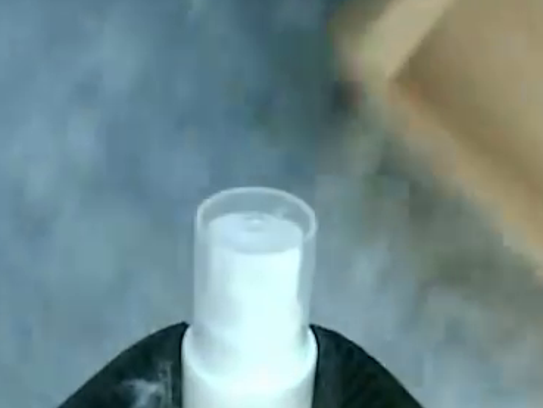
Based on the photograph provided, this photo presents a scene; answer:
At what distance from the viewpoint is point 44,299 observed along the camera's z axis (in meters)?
0.145

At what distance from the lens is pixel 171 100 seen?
126 millimetres

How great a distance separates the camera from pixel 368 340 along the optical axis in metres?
0.145

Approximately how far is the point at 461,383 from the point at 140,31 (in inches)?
4.00

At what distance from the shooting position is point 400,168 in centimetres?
13.0

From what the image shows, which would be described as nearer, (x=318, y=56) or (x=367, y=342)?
(x=318, y=56)

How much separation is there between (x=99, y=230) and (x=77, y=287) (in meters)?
0.015

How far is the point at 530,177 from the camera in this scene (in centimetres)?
12.7

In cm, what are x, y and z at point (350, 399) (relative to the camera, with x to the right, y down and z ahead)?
(1.3, 3.2, 10.6)

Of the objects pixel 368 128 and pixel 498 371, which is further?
pixel 498 371

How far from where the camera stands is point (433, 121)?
0.090 metres

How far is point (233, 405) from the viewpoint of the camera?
110 millimetres

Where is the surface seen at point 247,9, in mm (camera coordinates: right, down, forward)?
(-4, -35, 120)

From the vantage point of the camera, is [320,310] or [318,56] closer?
[318,56]

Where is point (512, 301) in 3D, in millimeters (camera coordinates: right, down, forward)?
(51, 21, 140)

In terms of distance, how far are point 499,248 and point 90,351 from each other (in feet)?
0.302

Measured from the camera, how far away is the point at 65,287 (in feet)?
0.470

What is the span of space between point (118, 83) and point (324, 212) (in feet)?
0.154

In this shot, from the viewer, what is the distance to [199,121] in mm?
128

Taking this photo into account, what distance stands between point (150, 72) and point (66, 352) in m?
0.067

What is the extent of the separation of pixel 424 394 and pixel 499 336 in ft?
0.072
